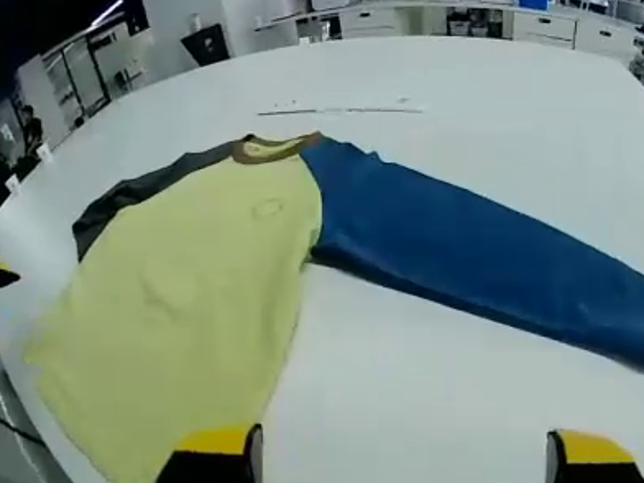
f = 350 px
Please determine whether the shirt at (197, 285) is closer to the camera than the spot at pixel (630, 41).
Yes
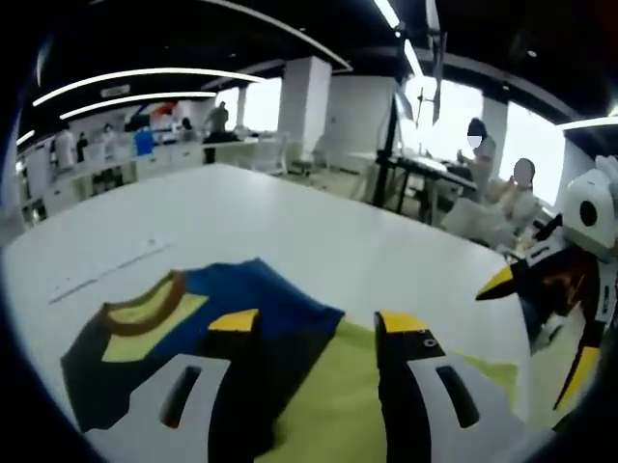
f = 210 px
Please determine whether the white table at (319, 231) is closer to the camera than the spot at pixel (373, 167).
Yes
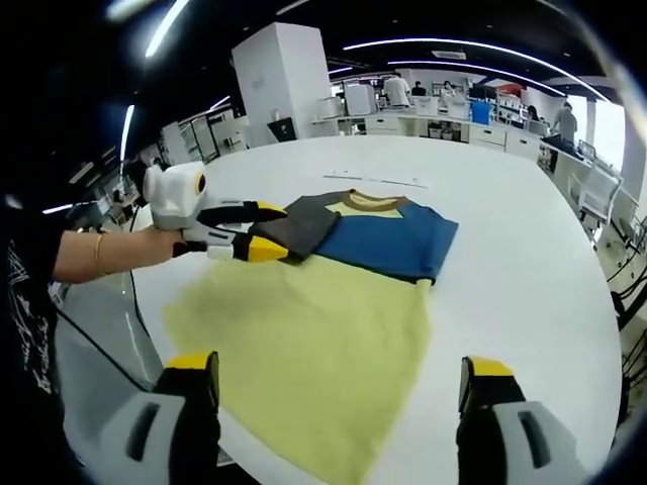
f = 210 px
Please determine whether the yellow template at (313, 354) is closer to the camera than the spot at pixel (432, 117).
Yes
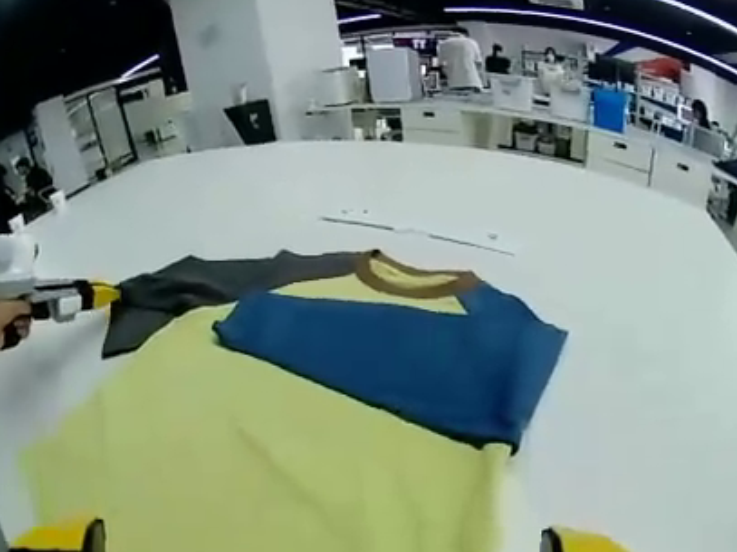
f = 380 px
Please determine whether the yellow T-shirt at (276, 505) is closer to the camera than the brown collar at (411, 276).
Yes
